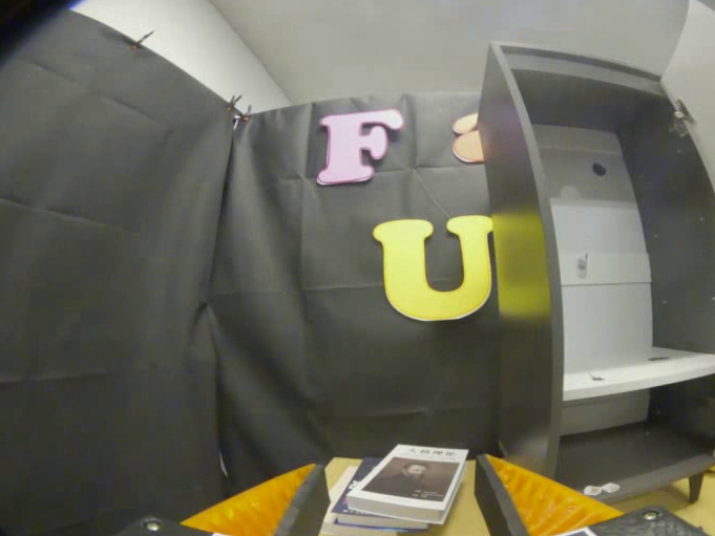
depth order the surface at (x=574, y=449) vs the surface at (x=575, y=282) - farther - The surface at (x=575, y=282)
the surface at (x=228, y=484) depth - 829 millimetres
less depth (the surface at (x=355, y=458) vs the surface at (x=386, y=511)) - The surface at (x=386, y=511)
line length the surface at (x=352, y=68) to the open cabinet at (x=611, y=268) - 2358 millimetres
